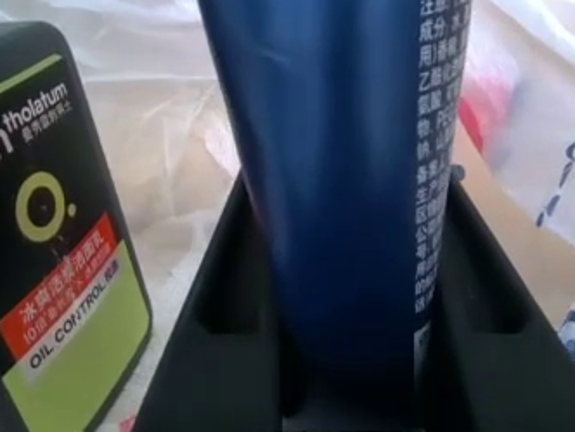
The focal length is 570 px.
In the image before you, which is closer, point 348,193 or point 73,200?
point 348,193

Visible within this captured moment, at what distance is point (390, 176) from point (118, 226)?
101 mm

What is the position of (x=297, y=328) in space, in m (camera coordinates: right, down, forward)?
(0.001, 0.015, 0.079)

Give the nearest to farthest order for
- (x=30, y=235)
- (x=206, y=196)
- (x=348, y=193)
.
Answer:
(x=348, y=193), (x=30, y=235), (x=206, y=196)

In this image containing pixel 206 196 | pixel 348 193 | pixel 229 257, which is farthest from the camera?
pixel 206 196

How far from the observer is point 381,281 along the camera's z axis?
72 mm

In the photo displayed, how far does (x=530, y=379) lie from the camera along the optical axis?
2.77 inches

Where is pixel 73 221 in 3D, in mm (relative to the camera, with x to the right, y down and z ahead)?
(-49, 1, 132)

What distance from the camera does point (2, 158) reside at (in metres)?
0.114

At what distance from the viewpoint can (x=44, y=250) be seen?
0.126 m

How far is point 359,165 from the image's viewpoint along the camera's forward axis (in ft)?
0.204

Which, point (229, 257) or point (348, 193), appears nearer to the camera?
point (348, 193)

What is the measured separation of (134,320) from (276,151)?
105 mm

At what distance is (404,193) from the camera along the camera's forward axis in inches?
2.53

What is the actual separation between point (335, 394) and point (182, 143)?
0.127m

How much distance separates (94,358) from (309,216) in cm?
9.7

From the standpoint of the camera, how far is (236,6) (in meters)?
0.055

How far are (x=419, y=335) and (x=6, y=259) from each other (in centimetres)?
8.5

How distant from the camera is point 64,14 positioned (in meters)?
0.158

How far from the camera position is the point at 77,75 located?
13.1 centimetres

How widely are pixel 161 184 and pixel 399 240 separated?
0.448 feet

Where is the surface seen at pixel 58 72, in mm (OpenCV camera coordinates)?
(-51, -32, 125)

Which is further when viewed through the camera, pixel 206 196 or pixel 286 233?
pixel 206 196
